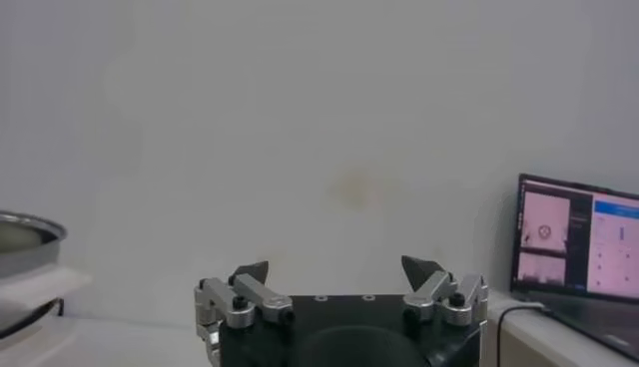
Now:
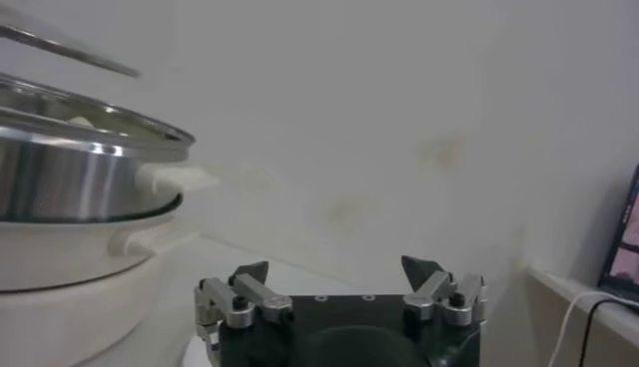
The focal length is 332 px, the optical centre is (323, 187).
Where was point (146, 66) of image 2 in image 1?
[27, 151]
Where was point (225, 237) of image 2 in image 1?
[143, 317]
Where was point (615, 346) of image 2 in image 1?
[521, 353]
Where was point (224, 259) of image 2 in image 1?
[139, 345]
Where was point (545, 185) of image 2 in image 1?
[449, 206]
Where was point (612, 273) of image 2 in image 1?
[519, 277]
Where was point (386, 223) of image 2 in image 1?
[310, 270]
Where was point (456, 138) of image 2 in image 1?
[360, 176]
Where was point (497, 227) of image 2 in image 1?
[415, 253]
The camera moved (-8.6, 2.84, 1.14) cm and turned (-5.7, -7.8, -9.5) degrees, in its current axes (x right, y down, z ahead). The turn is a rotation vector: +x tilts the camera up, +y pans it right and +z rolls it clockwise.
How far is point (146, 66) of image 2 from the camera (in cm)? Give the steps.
Match in image 1: (27, 151)
Lens distortion: small
Corrected for the turn = (27, 151) rotated by (5.7, 7.8, 9.5) degrees = (106, 81)
Shift in x = 106 - 146 = -40 px
Pixels from centre = 106 - 323 = -217 px
Depth = (focal length * move right - pixels from centre * move ahead) / shift = (332 * (-8.6) - (-217) * 1.14) / (-40) = (-2855.2 - (-247.38)) / (-40) = -2607.82 / (-40) = 65.2 cm
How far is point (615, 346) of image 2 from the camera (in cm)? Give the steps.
Match in image 1: (521, 353)
Lens distortion: small
Corrected for the turn = (521, 353) rotated by (5.7, 7.8, 9.5) degrees = (546, 361)
Shift in x = 546 - 615 = -69 px
Pixels from centre = 546 - 323 = 223 px
Depth = (focal length * move right - pixels from centre * move ahead) / shift = (332 * (-8.6) - 223 * 1.14) / (-69) = (-2855.2 - 254.22) / (-69) = -3109.42 / (-69) = 45.1 cm
